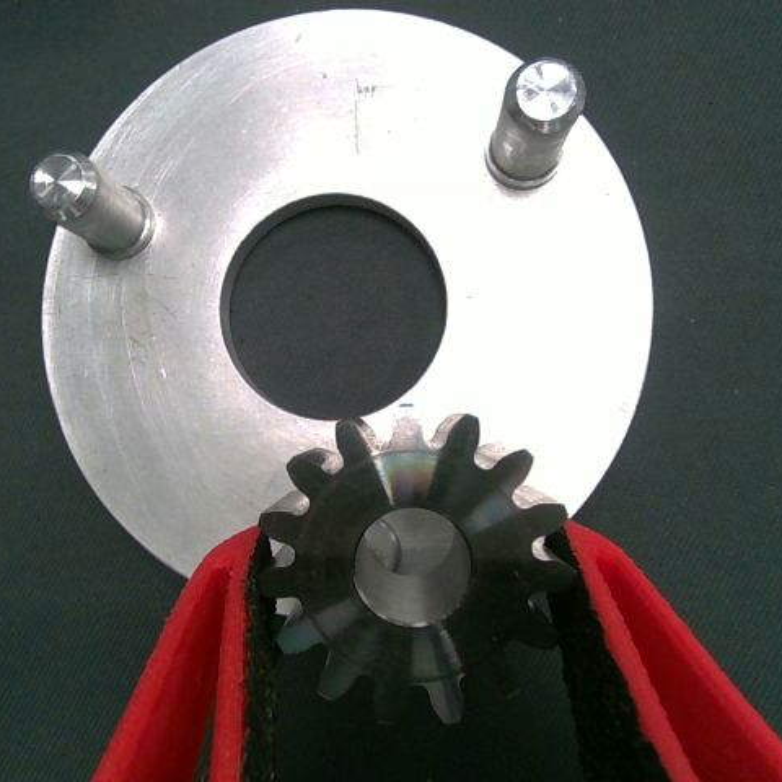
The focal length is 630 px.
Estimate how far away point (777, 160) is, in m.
0.138
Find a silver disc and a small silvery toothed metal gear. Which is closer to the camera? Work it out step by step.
Silver disc: pixel (372, 106), depth ≈ 14.0 cm
Small silvery toothed metal gear: pixel (419, 571), depth ≈ 9.1 cm
Compare the depths: 9.1 < 14.0
Closer: small silvery toothed metal gear
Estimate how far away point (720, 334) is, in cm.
13.6
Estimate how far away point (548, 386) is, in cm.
13.2
